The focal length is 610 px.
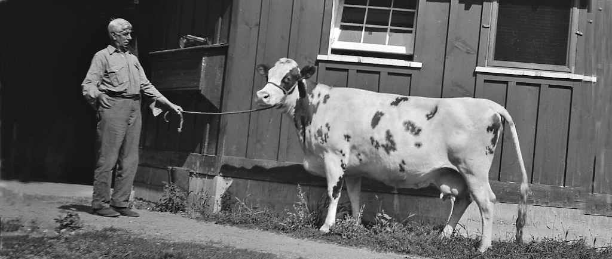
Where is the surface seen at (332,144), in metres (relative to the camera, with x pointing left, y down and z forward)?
(-0.30, 0.16, 6.78)

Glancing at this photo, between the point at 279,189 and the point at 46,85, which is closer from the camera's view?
the point at 279,189

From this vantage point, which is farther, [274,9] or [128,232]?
[274,9]

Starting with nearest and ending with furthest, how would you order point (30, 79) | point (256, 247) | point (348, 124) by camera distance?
point (256, 247), point (348, 124), point (30, 79)

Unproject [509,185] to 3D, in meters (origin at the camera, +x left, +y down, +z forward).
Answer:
(-2.42, 0.66, 7.22)

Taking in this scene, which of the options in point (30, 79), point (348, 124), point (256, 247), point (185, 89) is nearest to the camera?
point (256, 247)

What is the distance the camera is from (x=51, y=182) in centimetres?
1031

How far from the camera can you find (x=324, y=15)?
783cm

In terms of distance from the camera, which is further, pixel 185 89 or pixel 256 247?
pixel 185 89

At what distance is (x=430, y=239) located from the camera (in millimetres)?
6152

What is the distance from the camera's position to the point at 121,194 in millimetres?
7070

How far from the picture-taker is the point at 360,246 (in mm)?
6086

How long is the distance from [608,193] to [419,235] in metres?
2.53

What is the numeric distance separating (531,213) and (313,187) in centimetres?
261

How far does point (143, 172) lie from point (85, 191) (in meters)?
1.03

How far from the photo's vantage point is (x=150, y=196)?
8.95 m

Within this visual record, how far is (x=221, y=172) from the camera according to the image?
7.99m

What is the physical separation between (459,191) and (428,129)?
738 millimetres

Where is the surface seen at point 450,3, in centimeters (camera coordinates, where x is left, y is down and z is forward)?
(-181, -158, 759)

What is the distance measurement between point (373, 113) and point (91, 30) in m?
7.23

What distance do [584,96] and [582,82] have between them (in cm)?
17

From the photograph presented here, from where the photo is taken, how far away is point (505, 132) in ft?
24.1

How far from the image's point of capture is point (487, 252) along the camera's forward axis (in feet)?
19.3
